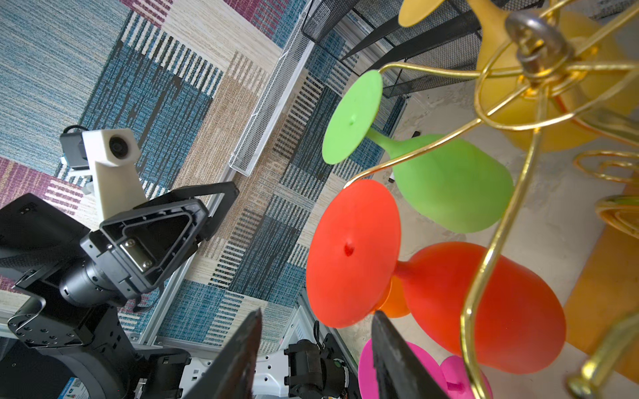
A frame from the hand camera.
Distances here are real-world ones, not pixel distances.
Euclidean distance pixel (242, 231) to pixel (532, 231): 25.7 inches
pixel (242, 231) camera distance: 27.2 inches
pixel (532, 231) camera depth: 13.0 inches
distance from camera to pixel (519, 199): 3.3 inches
